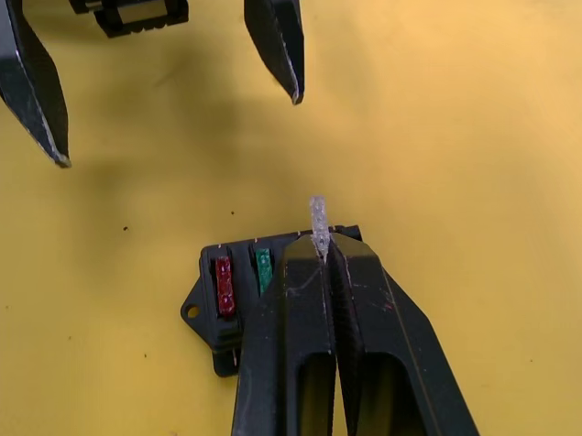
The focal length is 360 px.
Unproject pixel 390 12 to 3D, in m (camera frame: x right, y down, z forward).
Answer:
(0.076, -0.156, 0.266)

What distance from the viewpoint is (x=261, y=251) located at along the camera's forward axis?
0.475 ft

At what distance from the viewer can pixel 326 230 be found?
0.098 meters

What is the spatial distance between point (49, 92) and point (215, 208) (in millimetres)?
82

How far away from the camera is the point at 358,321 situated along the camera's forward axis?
0.064 m

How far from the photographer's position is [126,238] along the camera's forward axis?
16.5 centimetres

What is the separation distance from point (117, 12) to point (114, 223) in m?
0.093

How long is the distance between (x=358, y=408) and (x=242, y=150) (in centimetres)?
15.1

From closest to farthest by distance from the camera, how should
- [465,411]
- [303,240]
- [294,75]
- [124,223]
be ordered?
[465,411]
[303,240]
[294,75]
[124,223]

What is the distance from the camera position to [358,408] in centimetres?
6.4

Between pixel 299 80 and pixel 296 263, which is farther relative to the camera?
pixel 299 80

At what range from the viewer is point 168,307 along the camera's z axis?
15.4 cm

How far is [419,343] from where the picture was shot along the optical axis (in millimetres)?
63

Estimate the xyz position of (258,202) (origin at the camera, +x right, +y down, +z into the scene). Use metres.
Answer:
(-0.017, -0.008, 0.181)

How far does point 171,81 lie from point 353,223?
0.420 feet

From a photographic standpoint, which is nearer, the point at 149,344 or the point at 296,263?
the point at 296,263

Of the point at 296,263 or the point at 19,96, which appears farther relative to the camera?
the point at 19,96

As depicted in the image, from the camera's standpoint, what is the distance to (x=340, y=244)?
0.088 metres

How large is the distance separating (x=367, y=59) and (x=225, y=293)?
0.608 ft

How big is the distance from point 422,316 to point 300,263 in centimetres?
2.6

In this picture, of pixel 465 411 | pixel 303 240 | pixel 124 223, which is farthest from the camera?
pixel 124 223

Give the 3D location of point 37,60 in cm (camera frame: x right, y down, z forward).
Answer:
(-8.6, -5.4, 11.9)

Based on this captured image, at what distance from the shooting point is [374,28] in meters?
0.254
